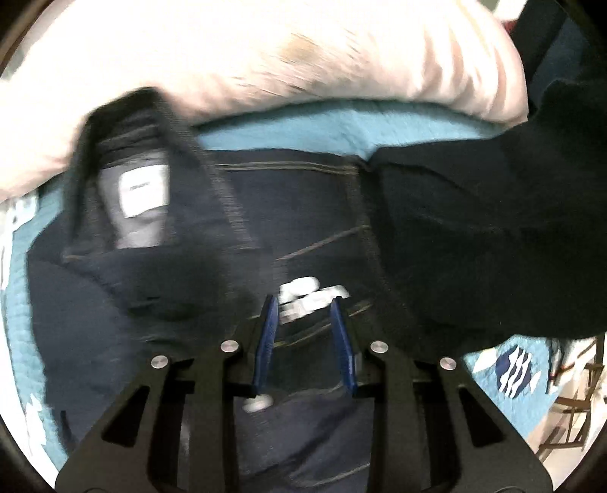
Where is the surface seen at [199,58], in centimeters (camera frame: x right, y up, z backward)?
(-8.8, 15.9, -13.6)

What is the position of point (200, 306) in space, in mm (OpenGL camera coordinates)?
(-79, -47, -163)

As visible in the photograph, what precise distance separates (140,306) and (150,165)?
137mm

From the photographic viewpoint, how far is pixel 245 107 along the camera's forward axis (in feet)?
0.682

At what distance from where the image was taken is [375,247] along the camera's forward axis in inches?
7.95

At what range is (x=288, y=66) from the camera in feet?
0.537

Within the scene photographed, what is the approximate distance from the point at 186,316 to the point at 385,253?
0.176 metres

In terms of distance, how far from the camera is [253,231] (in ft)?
0.623

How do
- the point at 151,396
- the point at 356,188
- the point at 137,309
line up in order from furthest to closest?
the point at 356,188
the point at 137,309
the point at 151,396

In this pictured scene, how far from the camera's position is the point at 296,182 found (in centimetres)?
20.9

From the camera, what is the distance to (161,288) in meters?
0.160

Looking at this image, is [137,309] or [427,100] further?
[427,100]

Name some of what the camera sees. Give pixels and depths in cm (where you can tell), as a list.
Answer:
- white label (143,192): 18.6 cm
- white lettering (311,294)
- sleeve (493,226)
- jacket (295,212): 19.9 cm
- teal quilt (281,129): 23.8 cm
- pink pillow (265,49): 14.4 cm

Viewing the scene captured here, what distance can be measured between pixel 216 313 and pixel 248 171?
128 millimetres

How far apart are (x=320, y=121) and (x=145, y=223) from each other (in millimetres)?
217

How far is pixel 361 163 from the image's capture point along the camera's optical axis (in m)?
0.223

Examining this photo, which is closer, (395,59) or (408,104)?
(395,59)

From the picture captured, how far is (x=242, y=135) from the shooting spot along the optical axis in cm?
23.2
